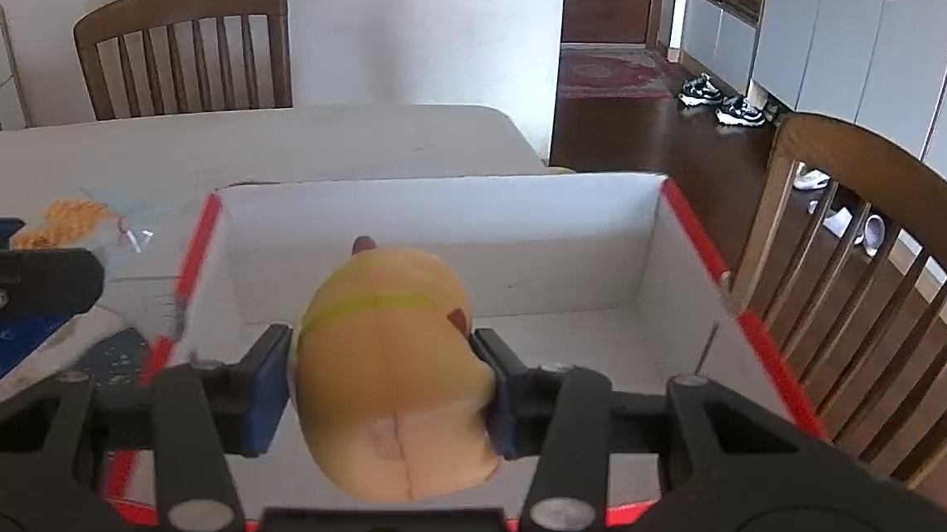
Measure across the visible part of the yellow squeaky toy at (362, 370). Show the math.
Real size: about 3.9 cm
Endpoints: (295, 375), (484, 363)
Apparent size = sqrt((484 - 295)^2 + (375 - 363)^2) = 189 px
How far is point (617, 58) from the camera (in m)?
2.819
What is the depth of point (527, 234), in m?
0.369
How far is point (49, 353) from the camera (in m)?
0.379
